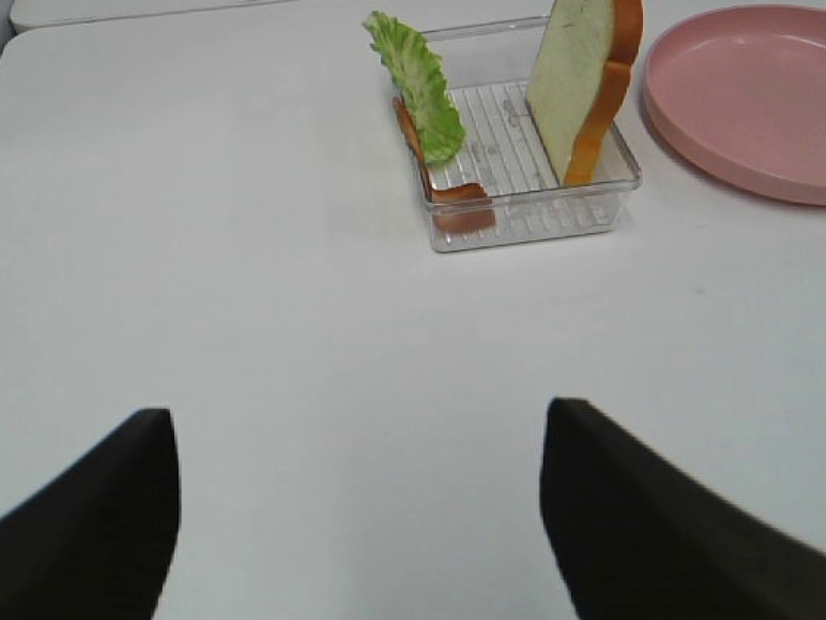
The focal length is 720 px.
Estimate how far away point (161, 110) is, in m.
0.593
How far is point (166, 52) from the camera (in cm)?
64.8
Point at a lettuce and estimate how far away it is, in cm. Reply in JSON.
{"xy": [413, 68], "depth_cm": 50.1}
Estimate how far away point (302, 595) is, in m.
0.342
